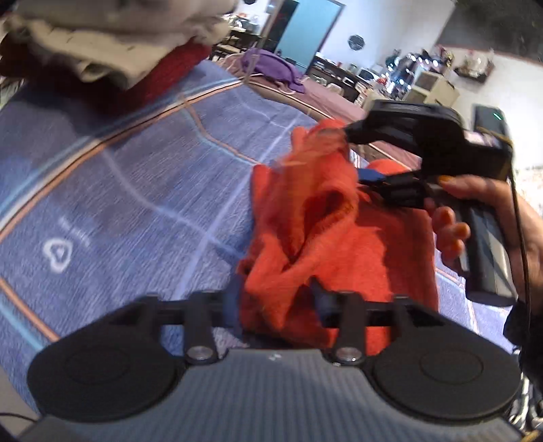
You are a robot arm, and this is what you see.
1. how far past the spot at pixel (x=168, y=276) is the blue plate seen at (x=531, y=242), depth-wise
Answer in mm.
Blue plate not found
2. Depth reading at the blue checked blanket seen at (x=136, y=190), in mm?
213 mm
3. Find the purple cloth and give the pixel.
(x=272, y=66)
